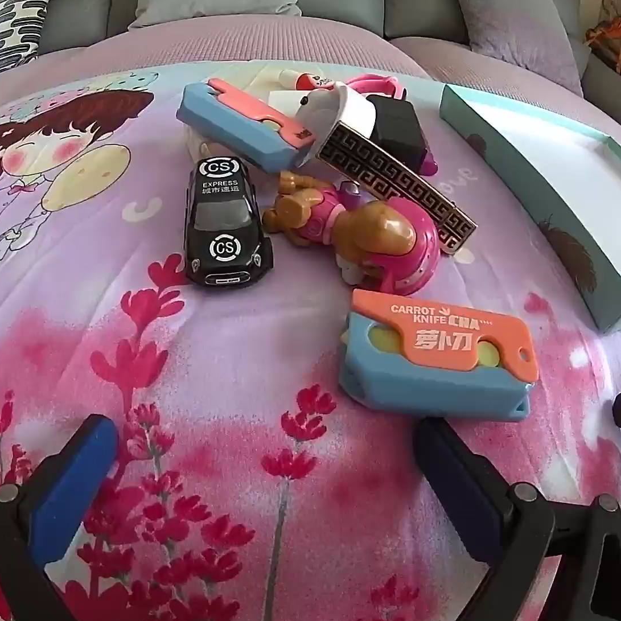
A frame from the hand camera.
After turning the image a quarter turn counterclockwise, would the black toy car near <229, 249> sit below or above the gold-patterned black bar near <346, 151>?
below
From the camera's view, is the claim 'the gold-patterned black bar near <346, 151> is not right of the black toy car near <229, 249>' mistaken?
yes
